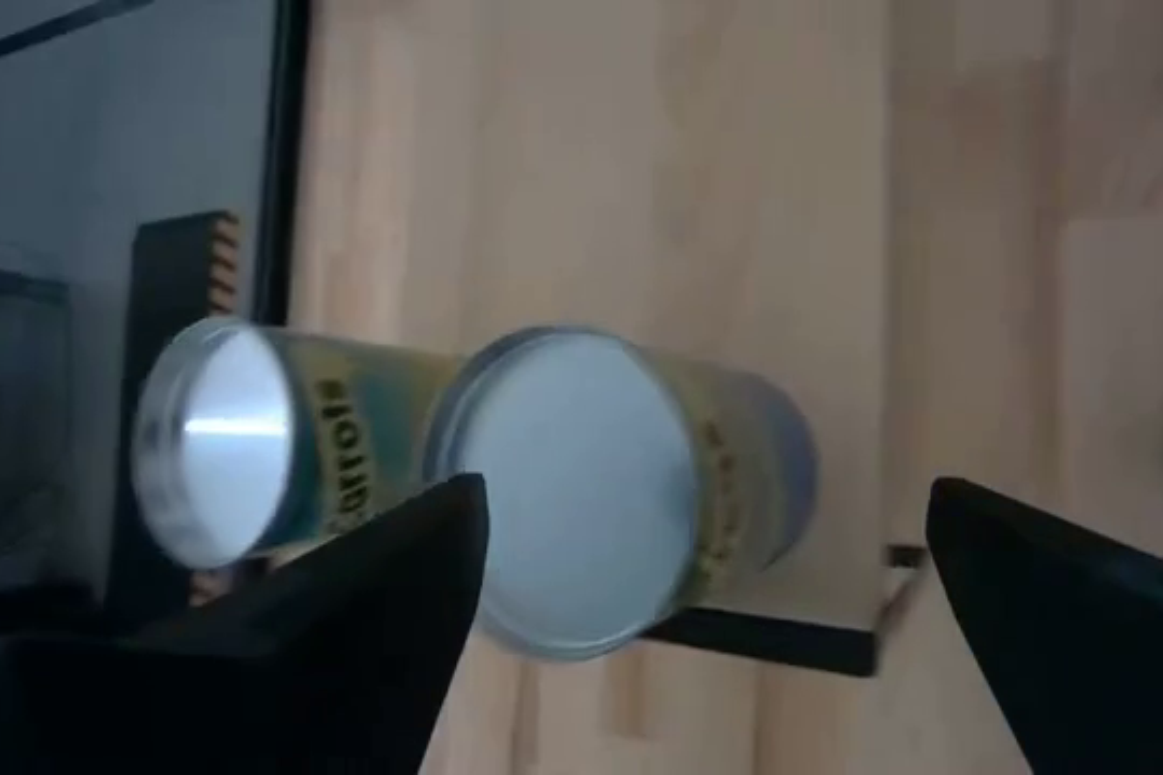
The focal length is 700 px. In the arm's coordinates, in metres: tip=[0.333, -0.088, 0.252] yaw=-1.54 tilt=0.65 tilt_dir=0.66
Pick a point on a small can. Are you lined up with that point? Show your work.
Small can: at (283, 412)
Where the gripper would land, going straight down: (848, 511)
Offset right in the picture ≈ -0.125 m
Offset up in the picture ≈ 0.026 m
Picture right, in the arm's axes = (cos(yaw), sin(yaw)) = (cos(-1.54), sin(-1.54)) = (0.031, -1.000)
Picture up, in the arm's axes = (-sin(yaw), cos(yaw)) = (1.000, 0.031)
Move = offset right × picture right + offset up × picture up = -0.125 × (0.031, -1.000) + 0.026 × (1.000, 0.031) = (0.022, 0.126) m
New position = tip + move = (0.333, -0.088) + (0.022, 0.126) = (0.355, 0.038) m
Length of the move = √(0.022² + 0.126²) = 0.128 m
Lined up (within 0.02 m)? 0.128 ≥ 0.02, so no
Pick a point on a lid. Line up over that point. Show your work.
Lid: at (212, 423)
Where the gripper would land, going straight down: (848, 511)
Offset right in the picture ≈ -0.159 m
Offset up in the picture ≈ 0.026 m
Picture right, in the arm's axes = (cos(yaw), sin(yaw)) = (cos(-1.54), sin(-1.54)) = (0.031, -1.000)
Picture up, in the arm's axes = (-sin(yaw), cos(yaw)) = (1.000, 0.031)
Move = offset right × picture right + offset up × picture up = -0.159 × (0.031, -1.000) + 0.026 × (1.000, 0.031) = (0.021, 0.160) m
New position = tip + move = (0.333, -0.088) + (0.021, 0.160) = (0.354, 0.072) m
Length of the move = √(0.021² + 0.160²) = 0.161 m
Lined up before the move (within 0.02 m)? 0.161 ≥ 0.02, so no
